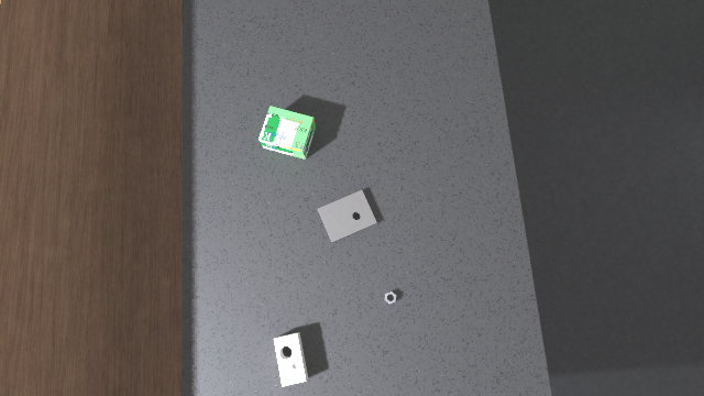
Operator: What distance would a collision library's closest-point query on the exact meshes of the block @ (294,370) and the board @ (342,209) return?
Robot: 168 mm.
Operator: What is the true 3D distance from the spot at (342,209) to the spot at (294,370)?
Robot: 291 mm.
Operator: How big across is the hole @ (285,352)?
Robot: 21 mm.
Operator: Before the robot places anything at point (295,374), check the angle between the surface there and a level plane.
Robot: 1 deg.
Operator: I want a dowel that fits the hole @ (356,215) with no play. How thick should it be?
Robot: 15 mm.
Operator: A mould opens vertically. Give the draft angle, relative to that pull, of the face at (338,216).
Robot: 90 deg.
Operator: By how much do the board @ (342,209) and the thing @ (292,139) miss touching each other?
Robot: 100 mm.
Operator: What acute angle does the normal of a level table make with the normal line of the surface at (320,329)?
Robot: 0 deg.
